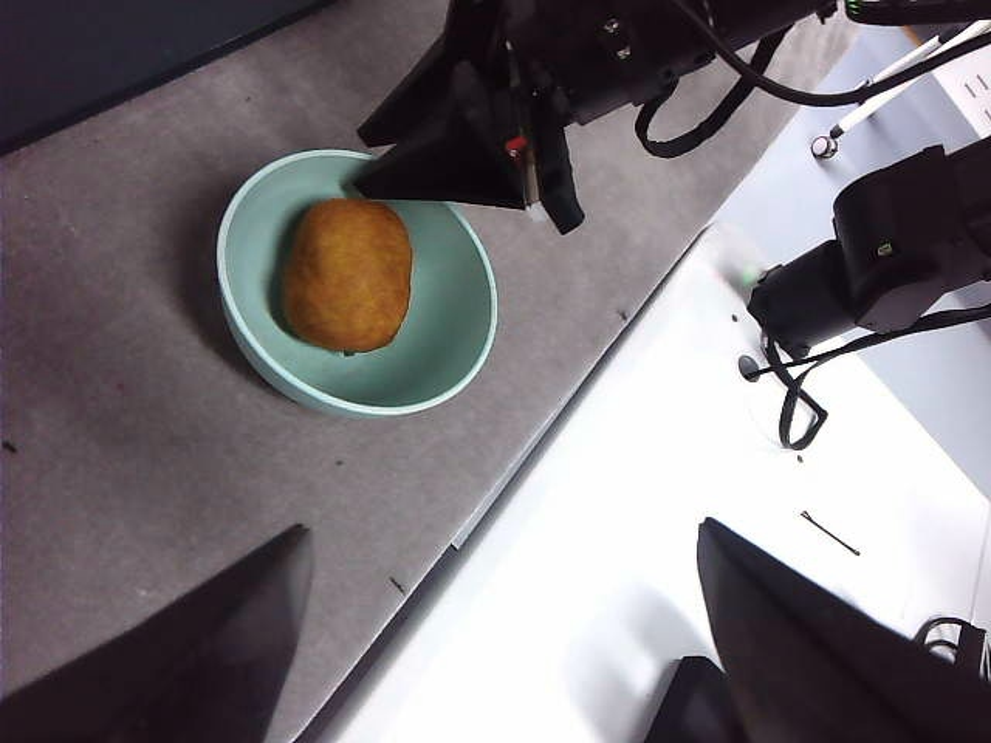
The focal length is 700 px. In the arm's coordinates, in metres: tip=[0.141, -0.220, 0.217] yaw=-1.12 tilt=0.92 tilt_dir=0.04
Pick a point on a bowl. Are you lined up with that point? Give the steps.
Bowl: pixel (449, 333)
Where the gripper would land, going straight down: (282, 644)
Gap right in the image ~ 0.051 m
Gap up in the image ~ 0.136 m
Image right, in the arm's axes = (cos(yaw), sin(yaw)) = (cos(-1.12), sin(-1.12)) = (0.436, -0.900)
Image up, in the arm's axes = (-sin(yaw), cos(yaw)) = (0.900, 0.436)
Move = gap right * image right + gap up * image up = 0.051 * (0.436, -0.900) + 0.136 * (0.900, 0.436) = (0.145, 0.013) m
Goal = tip + move = (0.141, -0.220) + (0.145, 0.013) = (0.286, -0.207) m
Distance to move = sqrt(0.145**2 + 0.013**2) = 0.146 m
Lined up (within 0.02 m)? 0.146 >= 0.02, so no
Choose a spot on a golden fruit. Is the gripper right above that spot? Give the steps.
Golden fruit: pixel (347, 276)
Where the gripper would land, going straight down: (282, 644)
Gap right in the image ~ -0.004 m
Gap up in the image ~ 0.137 m
Image right, in the arm's axes = (cos(yaw), sin(yaw)) = (cos(-1.12), sin(-1.12)) = (0.436, -0.900)
Image up, in the arm's axes = (-sin(yaw), cos(yaw)) = (0.900, 0.436)
Move = gap right * image right + gap up * image up = -0.004 * (0.436, -0.900) + 0.137 * (0.900, 0.436) = (0.122, 0.063) m
Goal = tip + move = (0.141, -0.220) + (0.122, 0.063) = (0.263, -0.157) m
Distance to move = sqrt(0.122**2 + 0.063**2) = 0.137 m
Lined up (within 0.02 m)? 0.137 >= 0.02, so no
